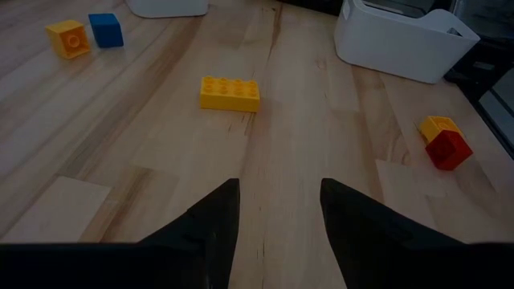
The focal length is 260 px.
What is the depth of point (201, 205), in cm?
7.9
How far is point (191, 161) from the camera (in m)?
0.233
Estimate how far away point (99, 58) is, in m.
0.311
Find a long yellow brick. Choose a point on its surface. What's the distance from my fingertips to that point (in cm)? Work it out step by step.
Where the fingertips would meet: pixel (282, 192), depth ≈ 11.0 cm
Long yellow brick: pixel (230, 93), depth ≈ 28.0 cm
Forward = object depth − fingertip depth = 28.0 − 11.0 = 17.0 cm
Right of the fingertips ≈ -4.0 cm
Down from the fingertips ≈ -7.6 cm
Straight-line distance = √(forward² + right² + down²) = √(17.0² + (-4.0)² + (-7.6)²) = 19.0 cm
